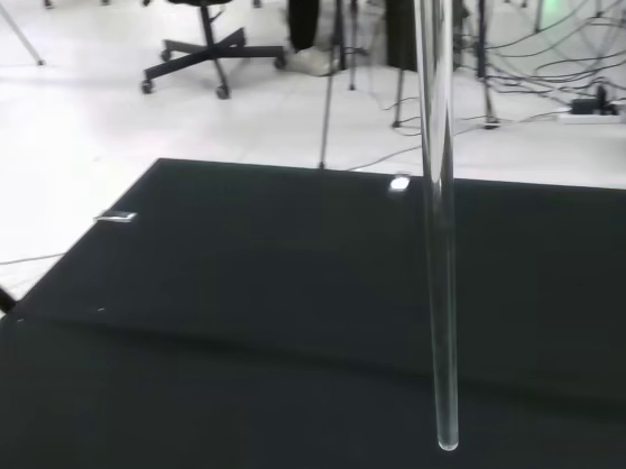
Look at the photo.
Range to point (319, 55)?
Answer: That's 295.0 cm.
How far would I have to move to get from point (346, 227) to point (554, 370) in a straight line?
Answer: I get 28.8 cm.
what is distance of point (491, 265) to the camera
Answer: Roughly 69.8 cm.
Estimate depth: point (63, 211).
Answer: 219.8 cm from the camera.
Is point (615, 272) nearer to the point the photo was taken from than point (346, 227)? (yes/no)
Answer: Yes
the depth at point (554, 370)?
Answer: That's 57.6 cm.
